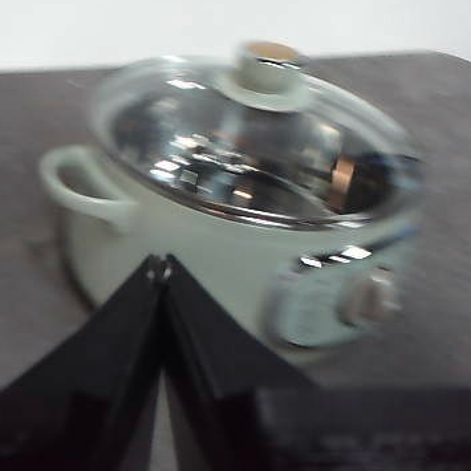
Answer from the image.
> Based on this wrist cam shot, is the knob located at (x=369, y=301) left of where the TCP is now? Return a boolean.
false
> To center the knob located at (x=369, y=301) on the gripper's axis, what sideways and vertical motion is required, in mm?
right 124 millimetres; down 136 millimetres
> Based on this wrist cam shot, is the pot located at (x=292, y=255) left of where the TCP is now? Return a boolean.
false
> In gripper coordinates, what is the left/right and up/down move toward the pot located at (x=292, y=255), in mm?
right 73 millimetres; down 97 millimetres
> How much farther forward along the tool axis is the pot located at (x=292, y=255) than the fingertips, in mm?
177 millimetres
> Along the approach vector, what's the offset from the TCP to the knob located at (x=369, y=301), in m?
0.189 metres
